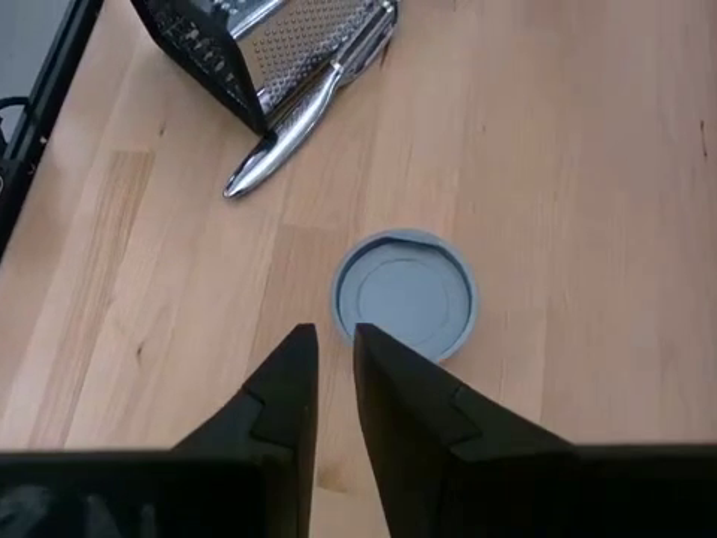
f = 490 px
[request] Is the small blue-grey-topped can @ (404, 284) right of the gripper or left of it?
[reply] I'd say right.
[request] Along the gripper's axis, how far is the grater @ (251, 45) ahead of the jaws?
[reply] Around 6.9 in forward.
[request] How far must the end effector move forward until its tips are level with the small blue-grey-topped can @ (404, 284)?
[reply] 4.3 in or so.
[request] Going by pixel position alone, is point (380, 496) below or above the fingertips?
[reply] In the picture, point (380, 496) is below the fingertips.
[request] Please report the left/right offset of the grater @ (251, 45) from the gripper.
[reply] 1.3 in left to line up with the grater @ (251, 45).
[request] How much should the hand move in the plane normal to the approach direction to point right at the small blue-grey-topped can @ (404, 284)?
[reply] Aligning the claw with the small blue-grey-topped can @ (404, 284) in gripper coordinates takes 1.5 in right and 1.2 in down.
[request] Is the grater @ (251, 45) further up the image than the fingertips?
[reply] Yes.
